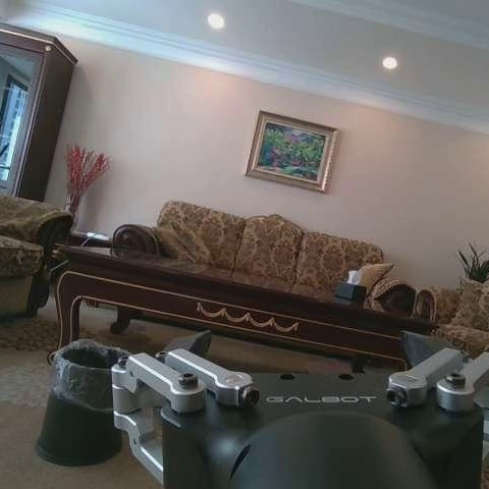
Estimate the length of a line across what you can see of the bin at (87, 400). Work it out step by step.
Actual span ≈ 34.4 cm
Endpoints: (74, 466), (100, 343)
Apparent span = √((100 − 74)² + (466 − 343)²) = 126 px
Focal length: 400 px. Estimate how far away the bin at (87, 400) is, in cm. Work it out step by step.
Distance = focal length × actual span / apparent span = 400 × 34.4 / 126 = 109.2 cm
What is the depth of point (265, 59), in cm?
391.6
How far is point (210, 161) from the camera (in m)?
3.876
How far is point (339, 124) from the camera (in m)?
3.963
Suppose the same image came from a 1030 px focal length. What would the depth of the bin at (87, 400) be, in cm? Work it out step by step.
Distance = focal length × actual span / apparent span = 1030 × 34.4 / 126 = 281.2 cm
